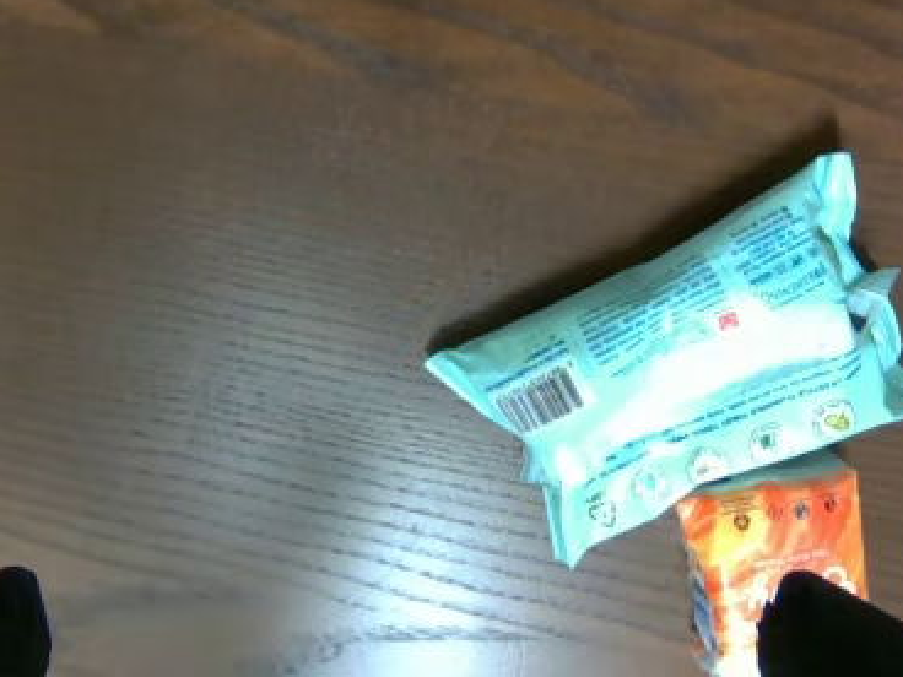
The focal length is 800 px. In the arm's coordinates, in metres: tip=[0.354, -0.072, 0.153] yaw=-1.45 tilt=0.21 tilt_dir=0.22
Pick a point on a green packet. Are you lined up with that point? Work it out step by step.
Green packet: pixel (710, 366)
Where the gripper would land: (403, 312)
Error right in the image ≈ 0.089 m
Error up in the image ≈ -0.009 m
Image right, in the arm's axes = (cos(yaw), sin(yaw)) = (cos(-1.45), sin(-1.45)) = (0.121, -0.993)
Image up, in the arm's axes = (-sin(yaw), cos(yaw)) = (0.993, 0.121)
Move = error right × image right + error up × image up = 0.089 × (0.121, -0.993) + (-0.009) × (0.993, 0.121) = (0.002, -0.089) m
New position = tip + move = (0.354, -0.072) + (0.002, -0.089) = (0.356, -0.161) m
Length of the move = √(0.002² + (-0.089)²) = 0.089 m
Lined up (within 0.02 m)? 0.089 ≥ 0.02, so no
